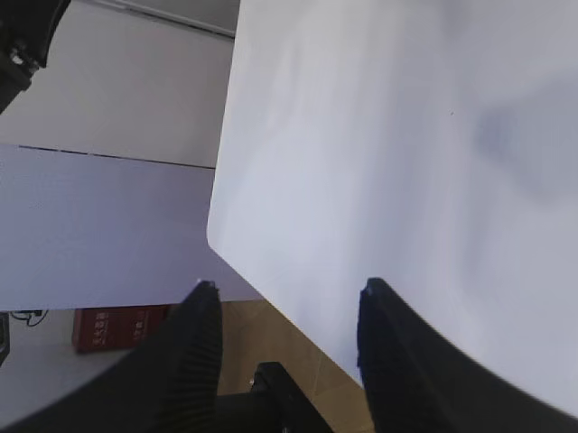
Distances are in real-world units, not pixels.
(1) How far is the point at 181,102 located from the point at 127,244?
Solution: 41.0 cm
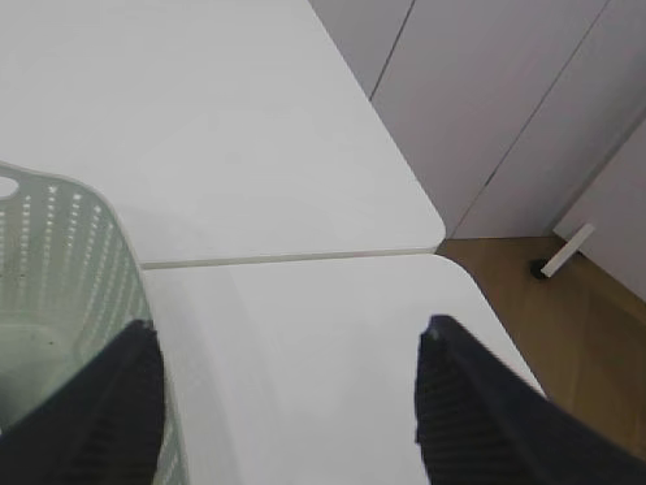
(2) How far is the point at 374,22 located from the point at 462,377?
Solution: 100.6 cm
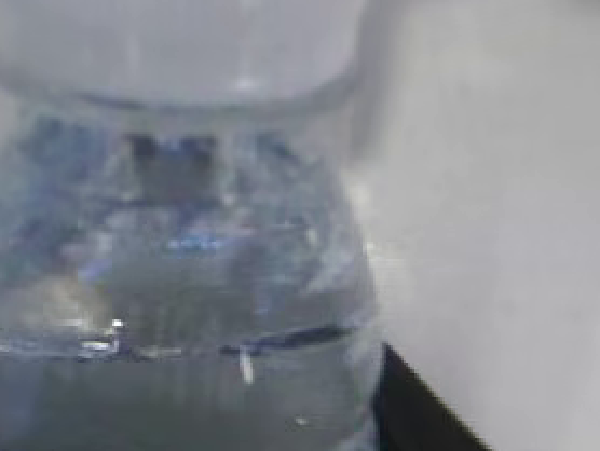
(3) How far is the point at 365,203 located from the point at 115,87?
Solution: 4.0 cm
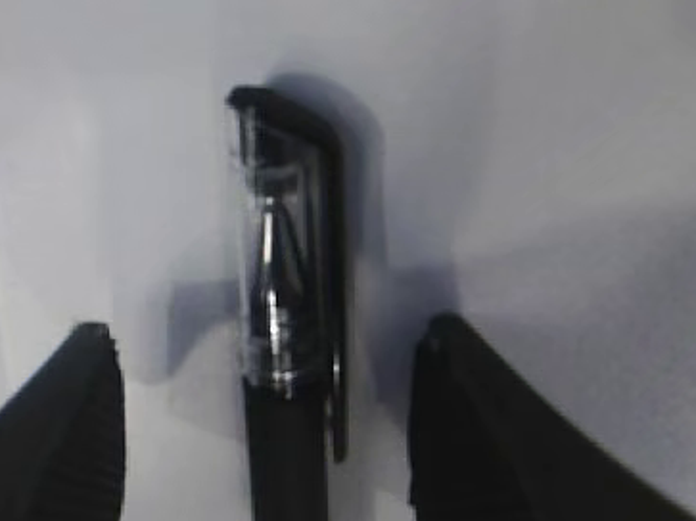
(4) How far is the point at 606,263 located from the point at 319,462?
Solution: 4.4 cm
